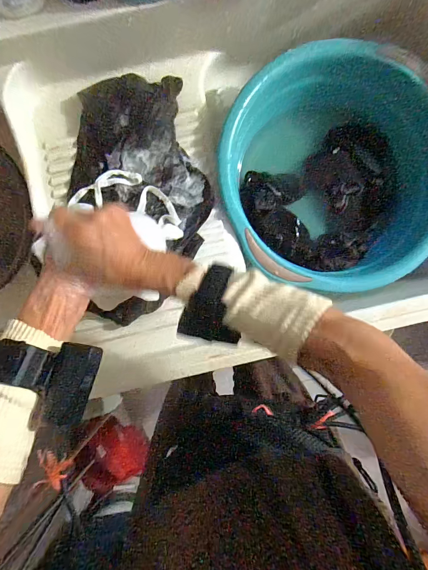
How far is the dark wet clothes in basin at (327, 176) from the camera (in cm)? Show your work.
Edge pixels: (251, 226), (392, 153)
Real size ≈ 29.6 cm
Apparent size = √((392 - 251)² + (226 - 153)²) = 159 px
Focal length ≈ 310 px
Distance from the camera = focal length × real size / apparent size = 310 × 29.6 / 159 = 57.7 cm
